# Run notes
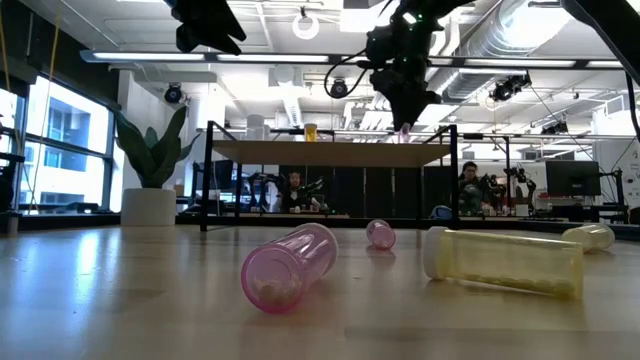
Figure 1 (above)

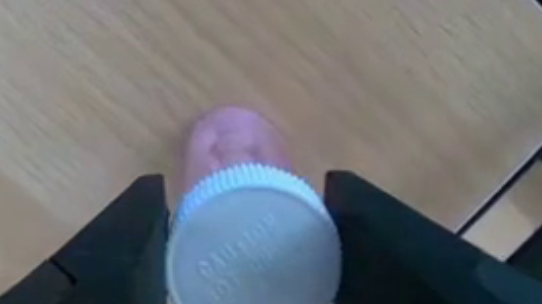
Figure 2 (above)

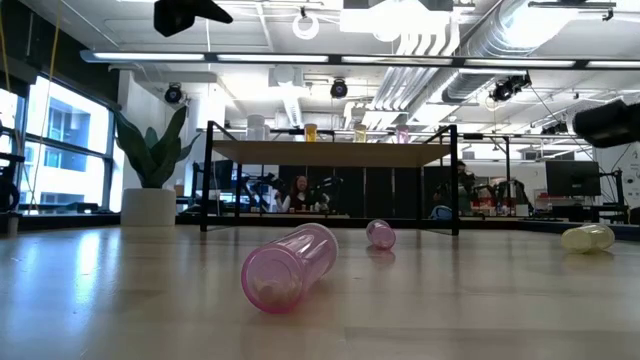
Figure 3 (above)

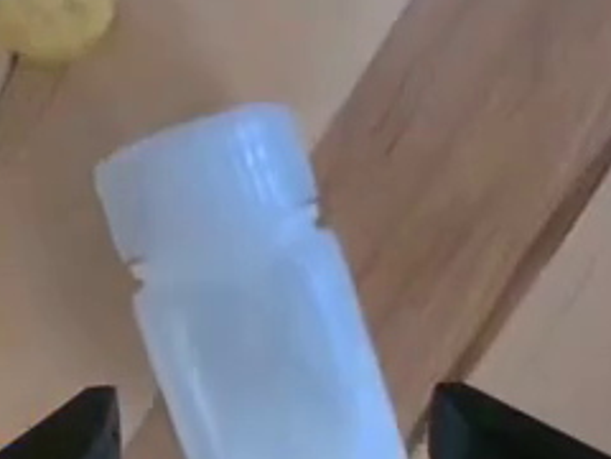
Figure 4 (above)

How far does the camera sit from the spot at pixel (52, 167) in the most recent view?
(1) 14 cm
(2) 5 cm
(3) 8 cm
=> (1)
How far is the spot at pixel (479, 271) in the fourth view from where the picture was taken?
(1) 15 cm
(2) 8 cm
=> (1)
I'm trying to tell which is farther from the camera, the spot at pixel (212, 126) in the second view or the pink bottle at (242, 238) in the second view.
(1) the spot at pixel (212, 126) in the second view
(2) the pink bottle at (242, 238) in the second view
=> (1)
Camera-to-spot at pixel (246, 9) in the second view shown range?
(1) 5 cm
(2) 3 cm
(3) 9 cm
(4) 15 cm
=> (4)
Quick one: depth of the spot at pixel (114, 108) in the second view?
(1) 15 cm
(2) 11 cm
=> (1)
